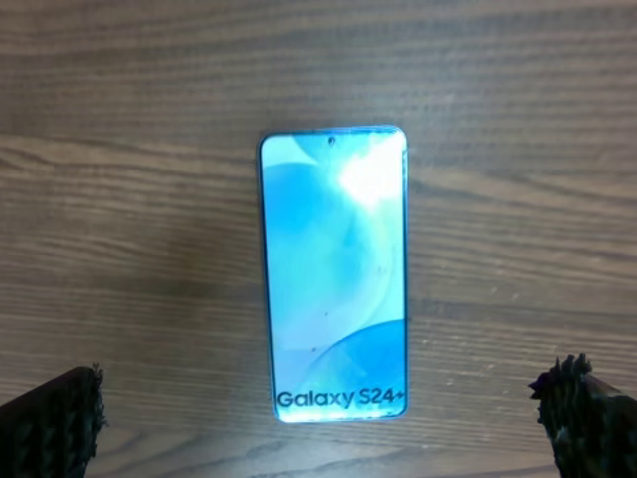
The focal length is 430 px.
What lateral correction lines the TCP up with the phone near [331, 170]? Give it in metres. Right: 0.011 m.
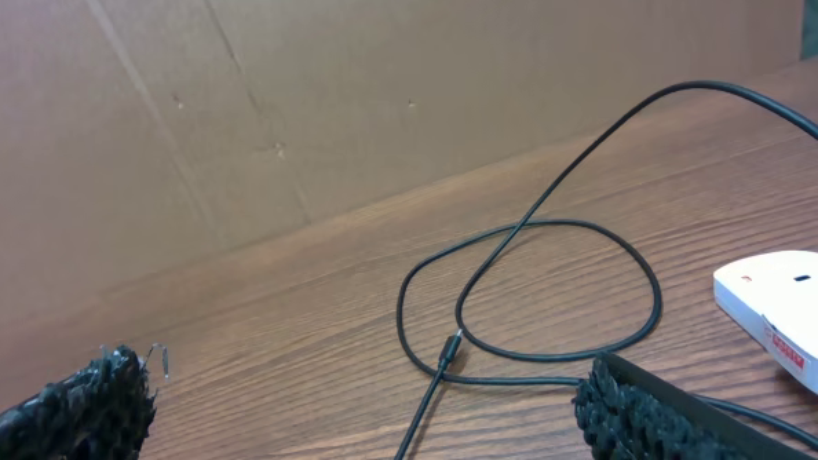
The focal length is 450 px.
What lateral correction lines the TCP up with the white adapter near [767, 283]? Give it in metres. Right: 0.237 m.
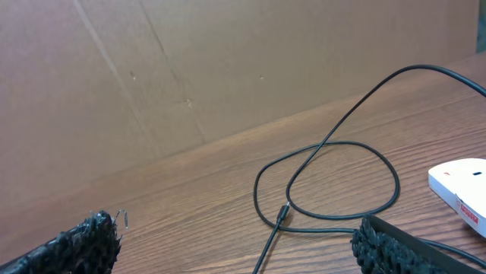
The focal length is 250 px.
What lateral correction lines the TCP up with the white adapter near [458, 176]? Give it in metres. Right: 0.237 m.
